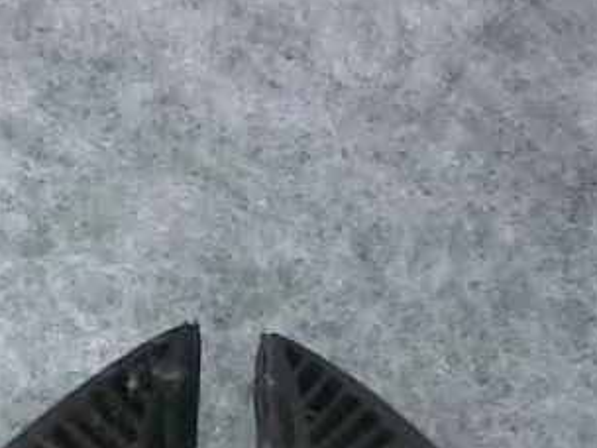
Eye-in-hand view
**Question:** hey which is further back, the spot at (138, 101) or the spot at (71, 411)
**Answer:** The spot at (138, 101)

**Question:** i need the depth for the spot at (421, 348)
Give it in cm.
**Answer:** 18 centimetres

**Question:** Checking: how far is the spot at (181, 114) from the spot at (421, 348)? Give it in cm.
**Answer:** 7 centimetres

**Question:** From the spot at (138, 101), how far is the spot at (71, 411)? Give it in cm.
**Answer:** 8 centimetres

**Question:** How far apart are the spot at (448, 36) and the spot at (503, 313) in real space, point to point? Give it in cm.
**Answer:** 6 centimetres

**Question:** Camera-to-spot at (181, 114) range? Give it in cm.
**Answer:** 17 centimetres

